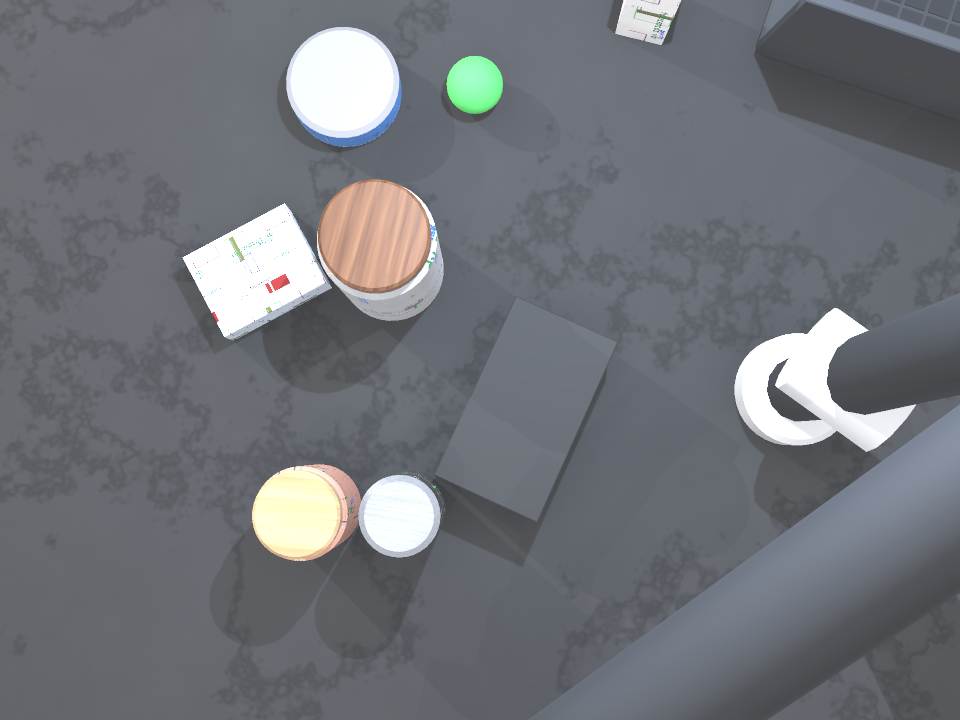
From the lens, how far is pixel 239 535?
0.888 meters

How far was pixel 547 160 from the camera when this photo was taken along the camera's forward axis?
2.981ft

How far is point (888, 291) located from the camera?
35.43 inches

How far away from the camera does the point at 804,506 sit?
0.888m

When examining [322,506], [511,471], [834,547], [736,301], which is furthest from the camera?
[736,301]

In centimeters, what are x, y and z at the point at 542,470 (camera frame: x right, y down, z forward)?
(4.4, 7.8, 82.5)

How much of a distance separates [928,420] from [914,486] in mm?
562

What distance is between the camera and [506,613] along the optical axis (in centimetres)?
88.3

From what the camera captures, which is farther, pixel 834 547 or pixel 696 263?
pixel 696 263

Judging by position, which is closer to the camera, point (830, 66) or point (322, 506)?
point (322, 506)

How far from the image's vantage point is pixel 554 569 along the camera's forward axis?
0.885m

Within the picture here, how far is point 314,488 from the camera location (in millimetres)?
775

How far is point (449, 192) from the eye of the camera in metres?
0.907

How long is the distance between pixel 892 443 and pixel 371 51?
19.36 inches

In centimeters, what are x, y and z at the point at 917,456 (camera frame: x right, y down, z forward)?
(13.9, 3.1, 37.3)

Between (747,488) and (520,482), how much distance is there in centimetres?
18.6

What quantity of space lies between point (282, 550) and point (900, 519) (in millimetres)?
486
